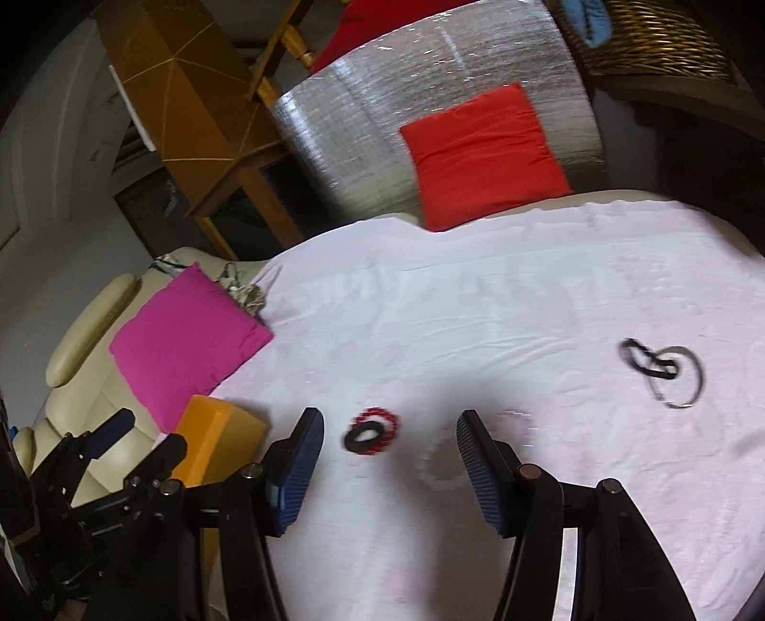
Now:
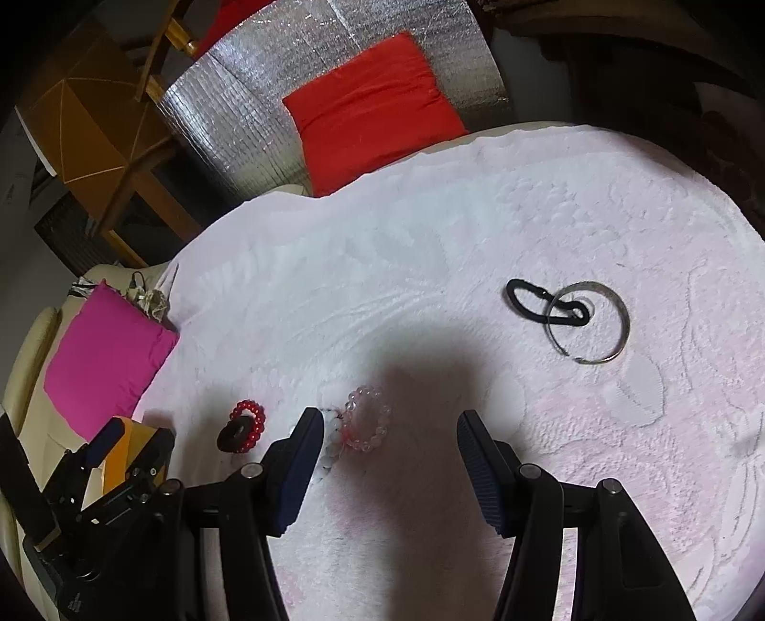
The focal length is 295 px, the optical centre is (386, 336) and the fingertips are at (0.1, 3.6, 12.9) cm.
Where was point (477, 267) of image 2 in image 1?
[599, 324]
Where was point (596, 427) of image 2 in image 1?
[677, 454]
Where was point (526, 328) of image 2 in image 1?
[635, 377]
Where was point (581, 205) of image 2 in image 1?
[676, 281]
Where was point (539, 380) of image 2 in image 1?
[642, 416]
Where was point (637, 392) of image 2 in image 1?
[704, 431]
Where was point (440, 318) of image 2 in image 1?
[574, 362]
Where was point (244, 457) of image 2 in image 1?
[366, 459]
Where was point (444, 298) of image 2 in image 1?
[576, 345]
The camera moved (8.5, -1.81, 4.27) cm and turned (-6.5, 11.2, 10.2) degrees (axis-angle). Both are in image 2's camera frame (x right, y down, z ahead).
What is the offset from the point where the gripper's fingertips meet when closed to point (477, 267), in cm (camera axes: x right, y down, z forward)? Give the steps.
Match in image 1: (599, 324)
Lens distortion: too large to triangulate
Depth by eye: about 23.6 cm
Right of the camera: about 7.6 cm
Down from the camera: about -5.8 cm
Offset = (right, down, depth) - fingertips = (7.6, -5.8, 23.6) - (0.1, 3.6, 12.9) = (7.5, -9.4, 10.7) cm
If I closed now, would that point be between the fingertips? no
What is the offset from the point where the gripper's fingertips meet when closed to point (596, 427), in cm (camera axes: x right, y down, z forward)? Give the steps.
Match in image 1: (677, 454)
Lens distortion: too large to triangulate
Depth by eye: about 13.3 cm
Right of the camera: about 12.2 cm
Down from the camera: about 5.3 cm
Offset = (right, down, depth) - fingertips = (12.2, 5.3, 13.3) - (0.1, 3.6, 12.9) = (12.1, 1.7, 0.4) cm
If I closed now, would that point be between the fingertips? no
